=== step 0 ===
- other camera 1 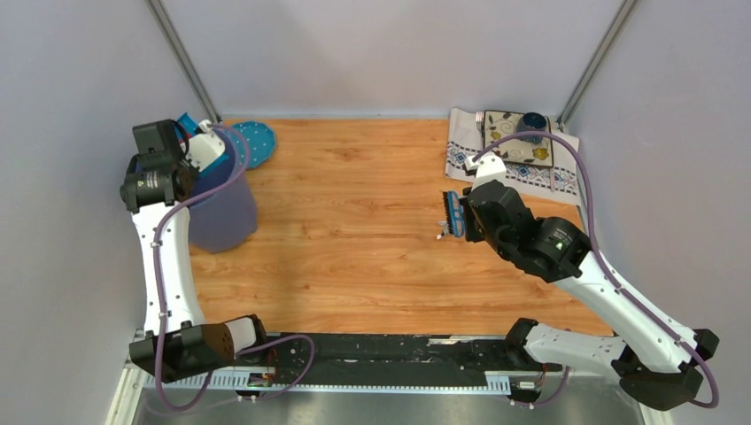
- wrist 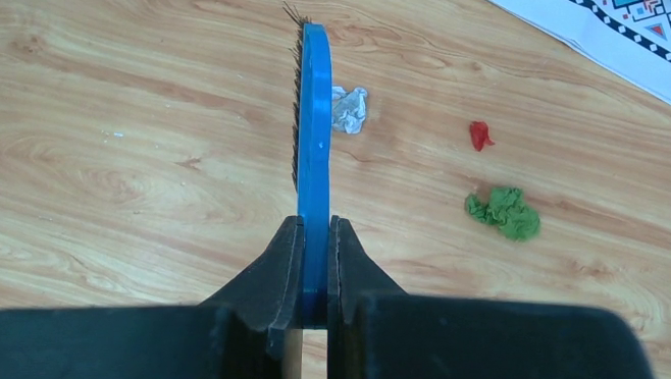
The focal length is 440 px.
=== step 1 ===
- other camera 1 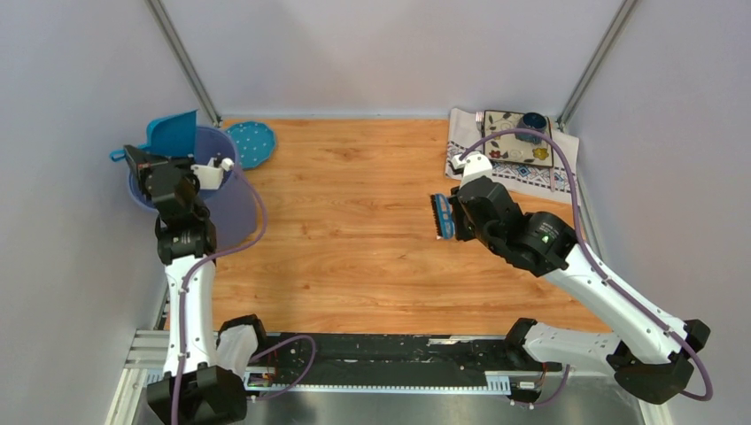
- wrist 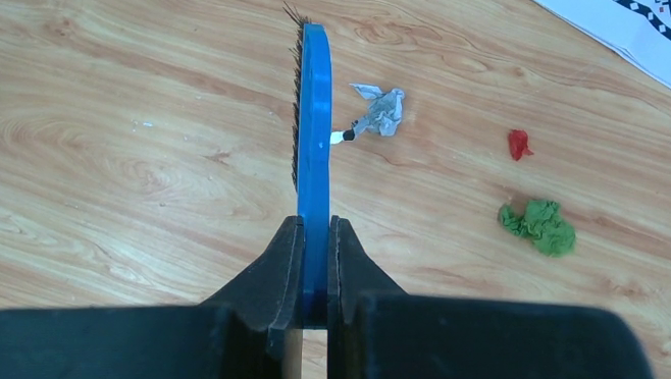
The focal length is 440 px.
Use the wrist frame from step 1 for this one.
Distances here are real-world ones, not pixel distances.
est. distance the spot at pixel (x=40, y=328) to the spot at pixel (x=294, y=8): 0.42 metres
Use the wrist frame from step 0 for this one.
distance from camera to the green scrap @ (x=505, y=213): 0.40 metres
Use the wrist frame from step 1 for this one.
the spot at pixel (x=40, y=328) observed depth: 0.03 metres
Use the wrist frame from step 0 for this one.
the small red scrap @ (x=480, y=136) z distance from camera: 0.43 metres
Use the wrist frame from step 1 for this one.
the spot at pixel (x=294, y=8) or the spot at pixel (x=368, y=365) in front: the spot at pixel (x=368, y=365)
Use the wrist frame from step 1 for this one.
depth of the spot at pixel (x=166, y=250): 0.40 metres
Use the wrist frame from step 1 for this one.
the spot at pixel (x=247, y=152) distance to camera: 0.40 metres
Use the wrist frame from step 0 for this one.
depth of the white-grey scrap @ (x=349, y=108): 0.41 metres
